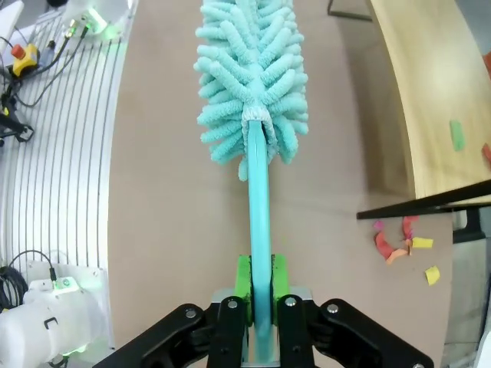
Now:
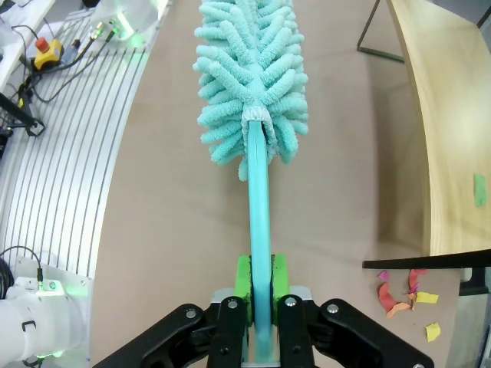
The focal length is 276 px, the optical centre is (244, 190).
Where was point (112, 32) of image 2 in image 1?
[86, 28]
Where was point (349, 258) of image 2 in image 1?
[343, 211]
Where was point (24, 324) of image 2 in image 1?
[46, 322]
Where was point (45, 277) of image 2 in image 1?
[58, 276]
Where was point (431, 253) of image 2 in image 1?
[417, 197]
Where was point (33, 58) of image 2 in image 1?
[10, 66]
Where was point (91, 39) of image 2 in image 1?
[66, 38]
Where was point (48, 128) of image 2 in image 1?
[37, 131]
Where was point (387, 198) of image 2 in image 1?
[372, 152]
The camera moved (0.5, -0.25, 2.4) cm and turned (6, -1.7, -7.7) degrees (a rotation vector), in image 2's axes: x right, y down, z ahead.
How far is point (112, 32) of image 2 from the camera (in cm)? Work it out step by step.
Match in image 1: (86, 28)
Lens distortion: too large to triangulate
Estimated depth ~ 60.4 cm
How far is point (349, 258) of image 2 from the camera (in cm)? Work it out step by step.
Match in image 1: (343, 211)
Lens distortion: too large to triangulate
Estimated depth ~ 36.9 cm
